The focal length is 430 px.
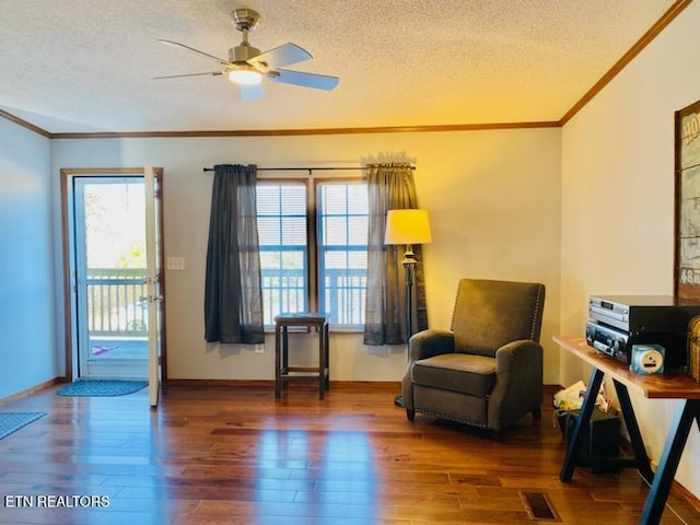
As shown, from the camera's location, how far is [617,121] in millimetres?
2787

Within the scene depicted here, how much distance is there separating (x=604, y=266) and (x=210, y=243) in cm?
321

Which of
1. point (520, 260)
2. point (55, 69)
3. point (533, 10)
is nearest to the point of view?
point (533, 10)

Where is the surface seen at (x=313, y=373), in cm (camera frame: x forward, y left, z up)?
(398, 34, -102)

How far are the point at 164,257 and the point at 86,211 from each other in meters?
0.97

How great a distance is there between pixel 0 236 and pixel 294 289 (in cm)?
249

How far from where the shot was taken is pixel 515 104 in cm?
339

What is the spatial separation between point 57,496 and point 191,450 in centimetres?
72

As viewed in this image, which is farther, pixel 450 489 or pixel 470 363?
pixel 470 363

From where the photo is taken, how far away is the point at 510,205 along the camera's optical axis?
153 inches

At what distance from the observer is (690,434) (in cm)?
208

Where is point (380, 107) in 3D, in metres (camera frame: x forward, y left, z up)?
(3.46, -0.24, 1.24)

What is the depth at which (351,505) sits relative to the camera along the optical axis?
215cm

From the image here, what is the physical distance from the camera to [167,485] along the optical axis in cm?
235

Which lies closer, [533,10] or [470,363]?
[533,10]

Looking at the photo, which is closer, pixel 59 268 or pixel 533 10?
pixel 533 10

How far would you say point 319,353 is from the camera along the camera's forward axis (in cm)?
382

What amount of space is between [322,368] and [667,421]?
95.0 inches

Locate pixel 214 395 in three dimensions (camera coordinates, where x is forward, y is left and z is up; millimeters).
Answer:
(3879, 1209, -1190)

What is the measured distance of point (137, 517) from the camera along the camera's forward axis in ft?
6.78

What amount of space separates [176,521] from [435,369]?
1.81m

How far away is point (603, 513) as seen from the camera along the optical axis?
6.77ft

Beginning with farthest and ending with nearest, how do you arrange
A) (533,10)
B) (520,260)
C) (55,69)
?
(520,260) > (55,69) > (533,10)
